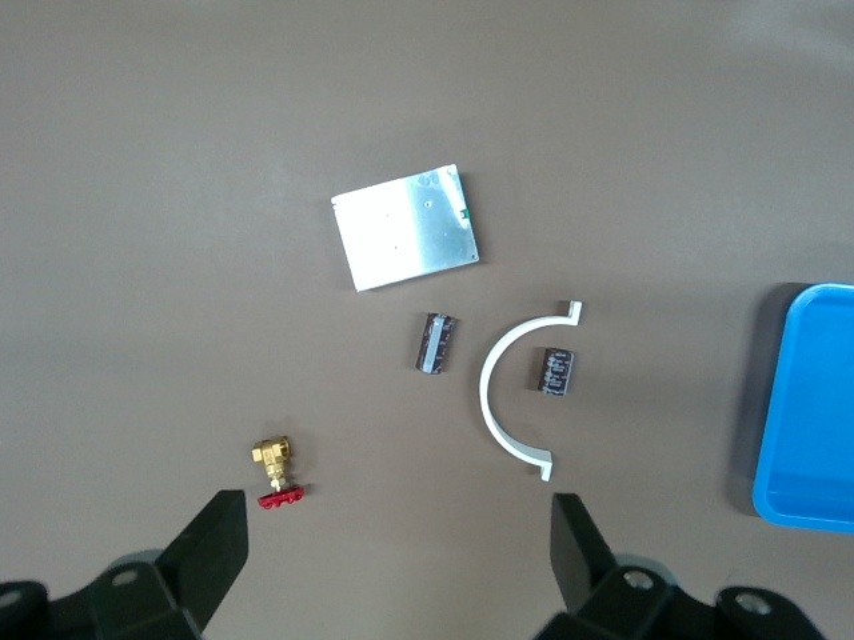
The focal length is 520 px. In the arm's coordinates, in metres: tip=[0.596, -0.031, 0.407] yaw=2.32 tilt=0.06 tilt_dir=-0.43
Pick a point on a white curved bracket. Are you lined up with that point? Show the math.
White curved bracket: pixel (535, 456)
Going straight down, the gripper lands at: (441, 344)
Gap right in the picture ≈ 0.101 m
Gap up in the picture ≈ -0.127 m
Picture right, in the arm's axes = (cos(yaw), sin(yaw)) = (cos(2.32), sin(2.32)) = (-0.681, 0.732)
Picture up, in the arm's axes = (-sin(yaw), cos(yaw)) = (-0.732, -0.681)
Move = gap right * picture right + gap up * picture up = 0.101 * (-0.681, 0.732) + (-0.127) * (-0.732, -0.681) = (0.024, 0.160) m
New position = tip + move = (0.596, -0.031) + (0.024, 0.160) = (0.620, 0.129) m
Distance to move = sqrt(0.024^2 + 0.160^2) = 0.162 m
Lined up (within 0.02 m)? 0.162 >= 0.02, so no
